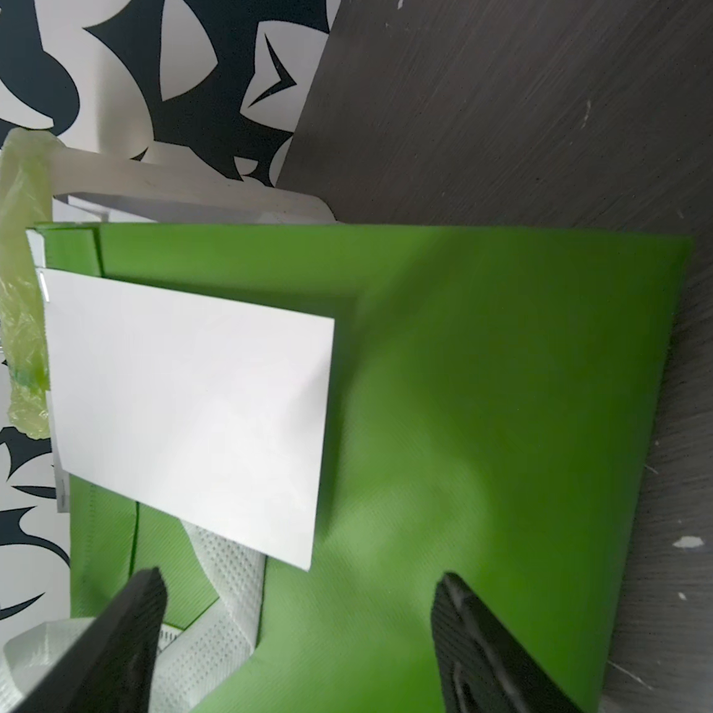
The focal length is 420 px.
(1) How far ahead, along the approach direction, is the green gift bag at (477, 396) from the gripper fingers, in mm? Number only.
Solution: 57
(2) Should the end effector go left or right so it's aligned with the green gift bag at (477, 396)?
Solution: right
